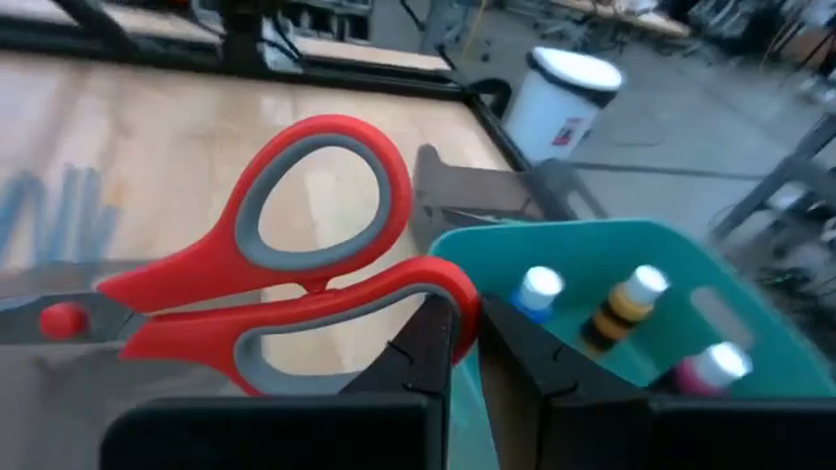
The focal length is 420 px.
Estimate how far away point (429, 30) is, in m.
2.597
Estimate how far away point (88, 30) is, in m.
0.506
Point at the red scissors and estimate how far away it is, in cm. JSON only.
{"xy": [227, 265], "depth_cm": 11.0}
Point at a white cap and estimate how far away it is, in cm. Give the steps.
Pixel: (541, 287)
Endpoints: (522, 280), (554, 296)
Size in the image = sqrt((554 - 522)^2 + (296 - 280)^2) = 36 px
Actual size: about 2.5 cm
Depth = focal length * actual size / size in the image = 420 * 2.5 / 36 = 29.2 cm
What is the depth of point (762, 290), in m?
2.113
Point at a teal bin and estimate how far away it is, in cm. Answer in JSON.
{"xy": [709, 311], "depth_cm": 36.3}
